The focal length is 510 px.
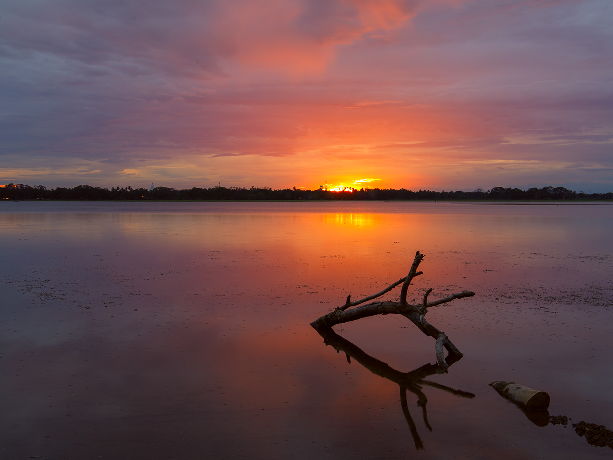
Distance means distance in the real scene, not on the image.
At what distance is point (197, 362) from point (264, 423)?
8.75ft

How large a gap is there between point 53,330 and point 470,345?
8648mm

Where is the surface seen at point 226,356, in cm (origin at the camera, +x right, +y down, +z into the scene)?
(-148, 233, 947)

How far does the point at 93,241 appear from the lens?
3003 centimetres

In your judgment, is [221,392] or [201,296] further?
[201,296]

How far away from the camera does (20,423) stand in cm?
684

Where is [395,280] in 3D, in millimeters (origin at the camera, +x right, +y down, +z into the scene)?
(2904, 1653, 16590)

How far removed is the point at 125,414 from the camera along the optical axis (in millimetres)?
7116

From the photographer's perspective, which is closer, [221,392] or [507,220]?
[221,392]

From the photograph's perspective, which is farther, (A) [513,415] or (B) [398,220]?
(B) [398,220]

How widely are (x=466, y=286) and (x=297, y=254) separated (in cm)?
988

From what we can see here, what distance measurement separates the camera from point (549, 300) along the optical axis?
13.7m

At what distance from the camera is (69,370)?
8.66 m

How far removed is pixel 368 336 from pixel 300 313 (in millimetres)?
2285

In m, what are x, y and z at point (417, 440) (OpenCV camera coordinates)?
(1.41, 2.66, 6.42)

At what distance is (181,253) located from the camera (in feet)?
79.8

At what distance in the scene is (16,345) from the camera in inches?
392

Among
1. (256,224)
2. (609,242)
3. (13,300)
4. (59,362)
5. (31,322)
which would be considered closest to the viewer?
(59,362)

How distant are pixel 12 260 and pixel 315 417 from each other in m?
19.2

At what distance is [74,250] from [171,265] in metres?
7.86

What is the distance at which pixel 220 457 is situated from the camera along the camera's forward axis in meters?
6.08

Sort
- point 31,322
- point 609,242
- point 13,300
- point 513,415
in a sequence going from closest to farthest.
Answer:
point 513,415
point 31,322
point 13,300
point 609,242

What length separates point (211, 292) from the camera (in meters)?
15.1
